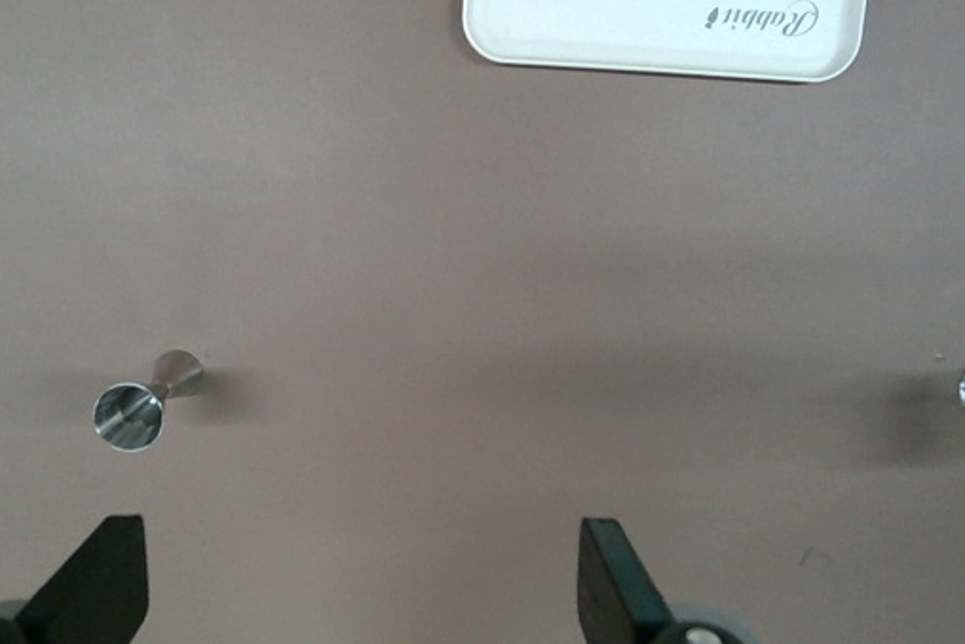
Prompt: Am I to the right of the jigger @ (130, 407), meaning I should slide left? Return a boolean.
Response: true

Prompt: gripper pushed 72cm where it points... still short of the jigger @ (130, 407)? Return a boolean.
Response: false

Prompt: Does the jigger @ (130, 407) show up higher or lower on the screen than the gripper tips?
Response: higher

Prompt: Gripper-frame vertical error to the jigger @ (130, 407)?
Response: down: 5.1cm

